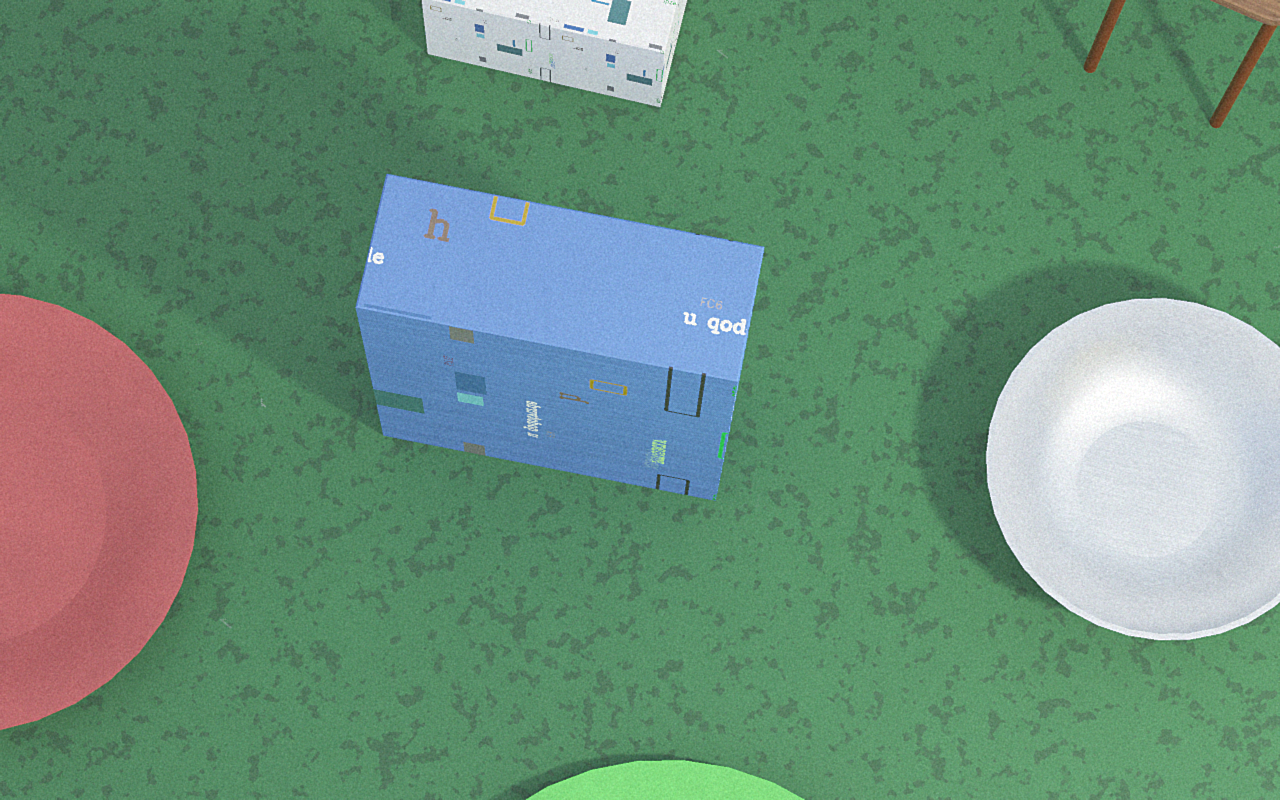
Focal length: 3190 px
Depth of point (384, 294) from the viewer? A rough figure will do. The distance between the lens and point (384, 294) is 1.4 metres.
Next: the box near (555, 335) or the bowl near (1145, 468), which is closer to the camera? In the comparison between the box near (555, 335) and the bowl near (1145, 468), the closer to the camera is the box.
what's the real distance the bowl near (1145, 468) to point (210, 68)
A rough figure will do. The distance of the bowl near (1145, 468) from point (210, 68) is about 0.5 metres.
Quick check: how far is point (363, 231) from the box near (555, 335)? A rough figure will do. The actual distance between point (363, 231) and the box near (555, 335) is close to 0.3 metres.
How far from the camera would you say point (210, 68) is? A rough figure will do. The distance from the camera to point (210, 68) is 1.7 metres.
